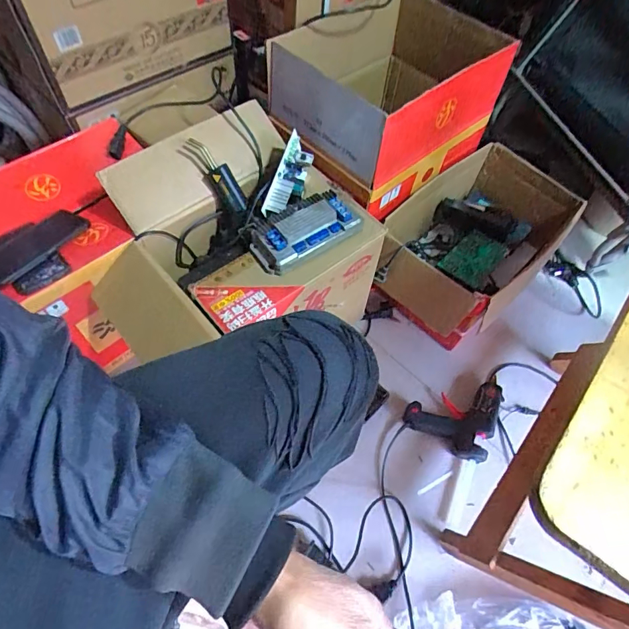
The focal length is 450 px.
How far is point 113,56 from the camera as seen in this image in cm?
75.9

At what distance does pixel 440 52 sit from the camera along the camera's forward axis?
37.12 inches

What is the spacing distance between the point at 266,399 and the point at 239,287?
0.334 meters

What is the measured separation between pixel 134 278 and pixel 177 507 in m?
0.477

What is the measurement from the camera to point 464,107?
81.6cm

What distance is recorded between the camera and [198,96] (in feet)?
2.709

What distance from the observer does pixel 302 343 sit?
14.28 inches

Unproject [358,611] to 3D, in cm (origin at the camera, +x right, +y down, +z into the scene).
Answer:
(2.7, 18.1, 27.2)

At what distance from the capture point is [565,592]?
54.4 centimetres

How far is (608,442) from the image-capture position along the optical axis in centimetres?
28.5

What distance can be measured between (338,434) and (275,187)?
0.470 metres

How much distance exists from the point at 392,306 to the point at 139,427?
2.393ft

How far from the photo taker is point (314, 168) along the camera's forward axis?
2.518ft

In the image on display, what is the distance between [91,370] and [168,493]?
0.338 ft

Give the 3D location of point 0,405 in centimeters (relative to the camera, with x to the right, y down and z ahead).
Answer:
(-18.7, 5.4, 26.6)

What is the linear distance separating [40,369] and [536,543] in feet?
2.511

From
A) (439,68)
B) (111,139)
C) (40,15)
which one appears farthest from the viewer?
(439,68)

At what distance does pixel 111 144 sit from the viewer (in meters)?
0.785

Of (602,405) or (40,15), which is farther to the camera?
(40,15)

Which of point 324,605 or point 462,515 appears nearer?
point 324,605

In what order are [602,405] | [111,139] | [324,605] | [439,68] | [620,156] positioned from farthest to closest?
[620,156] > [439,68] > [111,139] > [602,405] > [324,605]

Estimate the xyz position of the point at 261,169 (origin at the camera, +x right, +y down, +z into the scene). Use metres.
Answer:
(-0.090, -0.247, 0.758)

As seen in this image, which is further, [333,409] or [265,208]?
[265,208]
